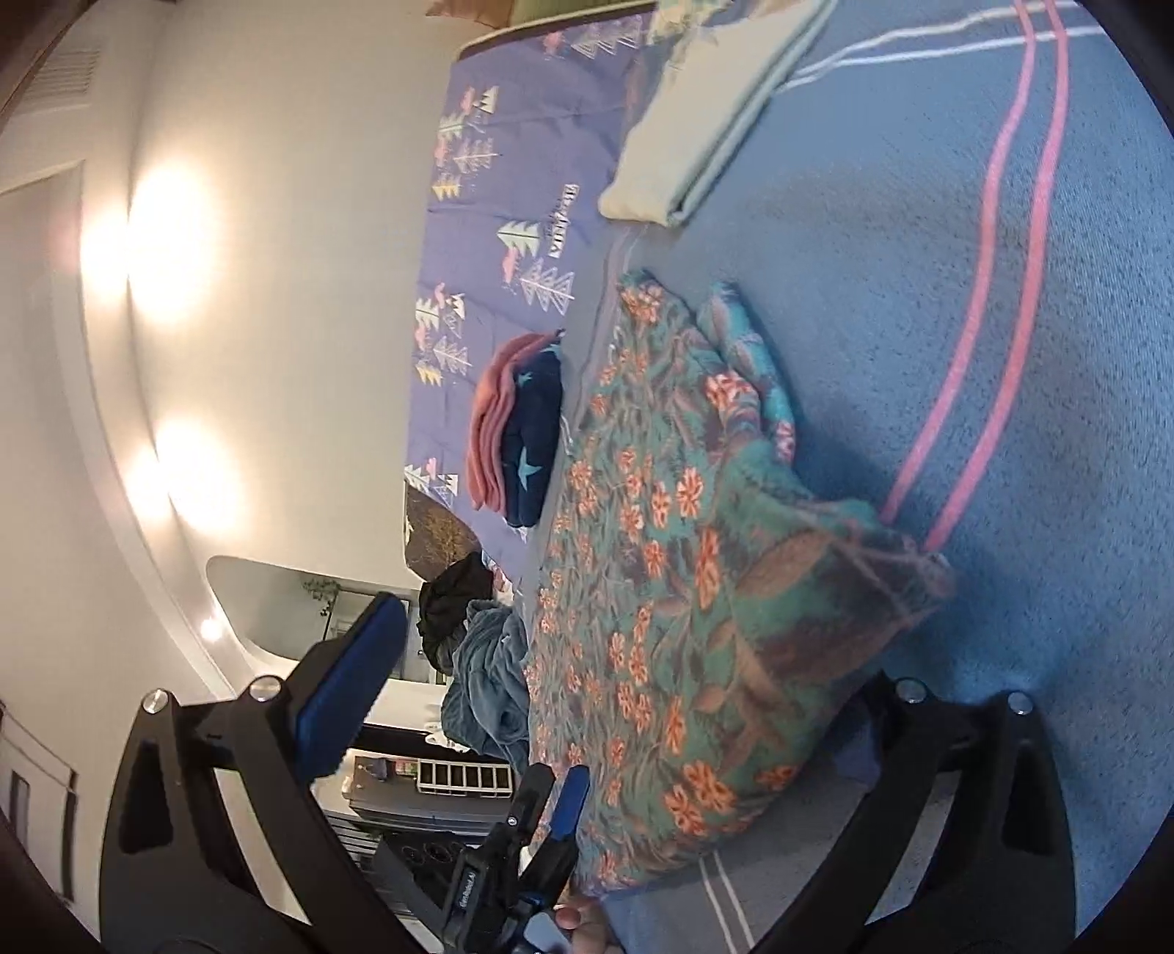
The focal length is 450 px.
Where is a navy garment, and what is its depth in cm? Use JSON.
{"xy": [532, 428], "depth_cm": 53.2}
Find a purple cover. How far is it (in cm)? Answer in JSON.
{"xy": [532, 124], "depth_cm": 81.5}
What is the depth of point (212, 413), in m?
1.423
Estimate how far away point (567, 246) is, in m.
0.818
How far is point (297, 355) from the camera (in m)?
1.374
